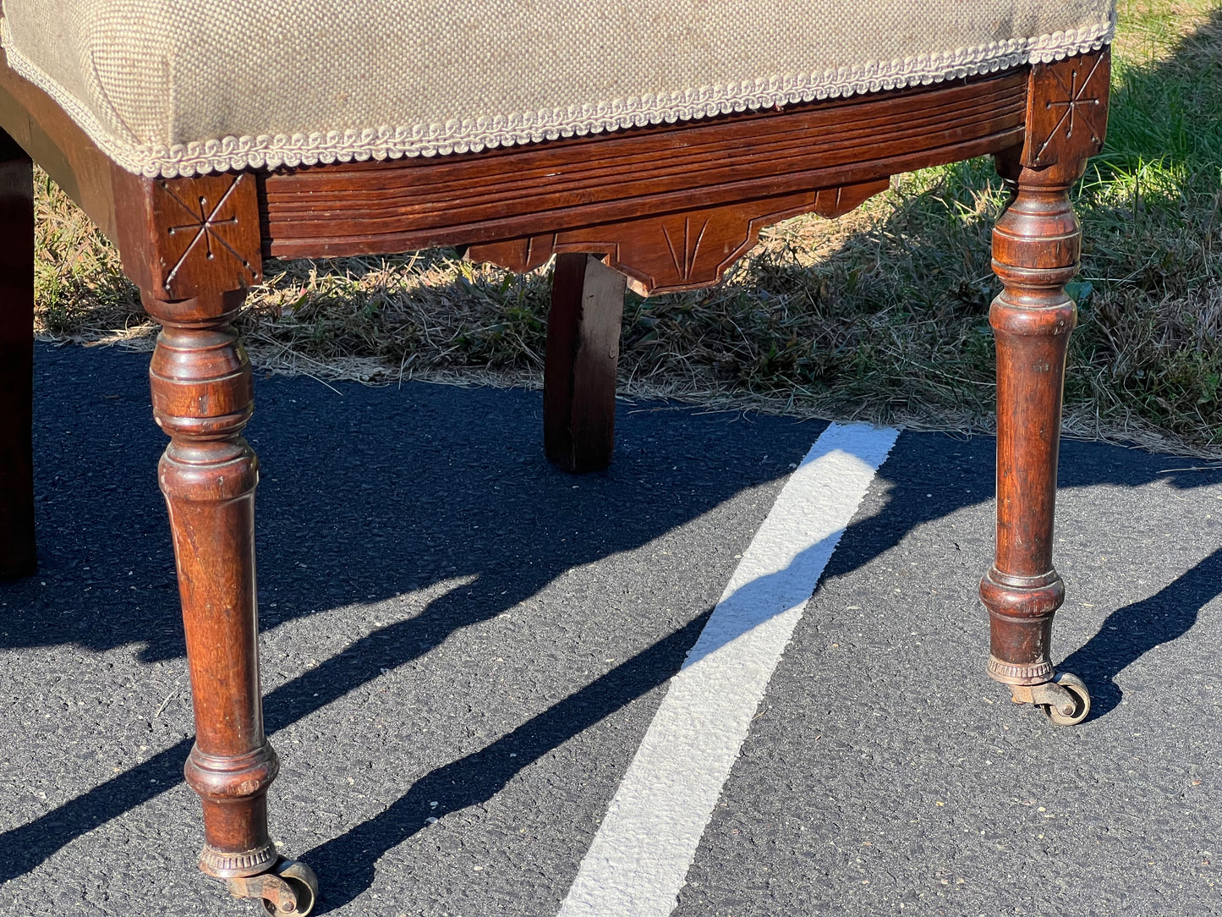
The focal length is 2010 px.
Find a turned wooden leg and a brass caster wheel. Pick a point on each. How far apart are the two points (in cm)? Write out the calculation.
Turned wooden leg: at (1034, 383), depth ≈ 108.6 cm
Brass caster wheel: at (1057, 699), depth ≈ 115.1 cm
Difference across the image ≈ 18.0 cm
Depth difference = 115.1 - 108.6 = 6.5 cm
Straight-line distance = √(difference across the image² + depth difference²) = √(18.0² + 6.5²) = 19.1 cm
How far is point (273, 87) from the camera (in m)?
0.868
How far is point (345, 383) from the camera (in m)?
1.670
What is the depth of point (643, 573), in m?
1.338
